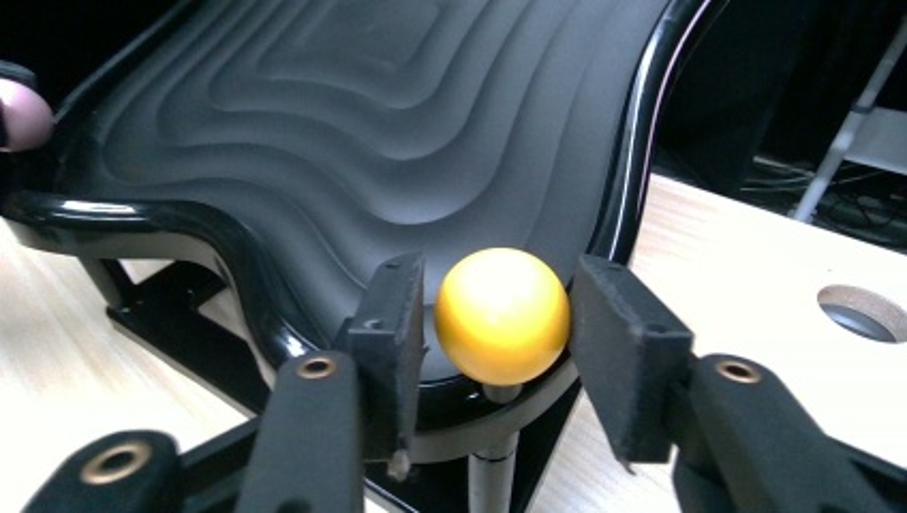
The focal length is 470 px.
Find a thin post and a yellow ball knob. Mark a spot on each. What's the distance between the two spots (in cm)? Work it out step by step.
Thin post: at (486, 471), depth ~ 12.3 cm
Yellow ball knob: at (499, 315), depth ~ 8.5 cm
Gap across the image ~ 4.6 cm
Depth gap = 12.3 - 8.5 = 3.8 cm
Total distance = sqrt(gap across the image**2 + depth gap**2) = sqrt(4.6**2 + 3.8**2) = 6.0 cm
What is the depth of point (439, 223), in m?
0.16
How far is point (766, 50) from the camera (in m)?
1.16
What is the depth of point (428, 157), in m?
0.18
